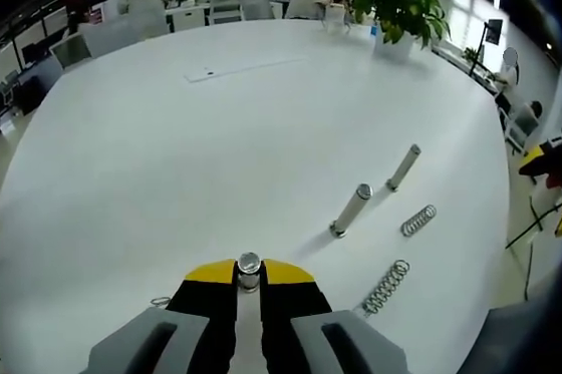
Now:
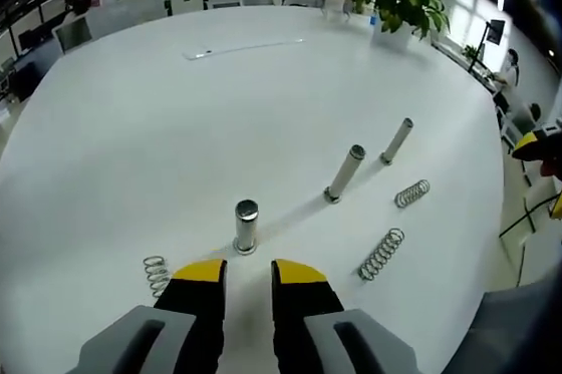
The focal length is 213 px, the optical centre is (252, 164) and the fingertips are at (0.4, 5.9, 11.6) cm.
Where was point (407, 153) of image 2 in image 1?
[414, 178]
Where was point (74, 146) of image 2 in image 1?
[75, 175]
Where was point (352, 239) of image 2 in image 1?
[358, 273]
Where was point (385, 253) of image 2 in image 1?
[390, 285]
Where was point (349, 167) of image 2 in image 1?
[356, 205]
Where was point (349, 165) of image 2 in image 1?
[356, 204]
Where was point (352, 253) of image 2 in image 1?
[357, 287]
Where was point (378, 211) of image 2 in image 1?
[384, 241]
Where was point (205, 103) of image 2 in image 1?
[207, 132]
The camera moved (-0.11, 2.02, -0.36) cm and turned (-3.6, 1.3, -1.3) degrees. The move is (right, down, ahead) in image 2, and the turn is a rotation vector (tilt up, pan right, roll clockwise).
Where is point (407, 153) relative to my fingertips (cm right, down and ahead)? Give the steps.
Match in image 1: (414, 178)
Lens distortion: too large to triangulate
Depth ≈ 21.7 cm
Right of the camera ≈ 19.7 cm
Down from the camera ≈ -1.3 cm
Offset = (right, down, depth) - fingertips = (19.7, -1.3, 21.7) - (0.4, 5.9, 11.6) = (19.3, -7.2, 10.1) cm
Between the fingers? no
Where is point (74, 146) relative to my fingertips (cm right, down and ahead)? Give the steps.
Match in image 1: (75, 175)
Lens distortion: too large to triangulate
Depth ≈ 20.6 cm
Right of the camera ≈ -23.4 cm
Down from the camera ≈ -2.3 cm
Offset = (right, down, depth) - fingertips = (-23.4, -2.3, 20.6) - (0.4, 5.9, 11.6) = (-23.8, -8.2, 9.0) cm
Between the fingers? no
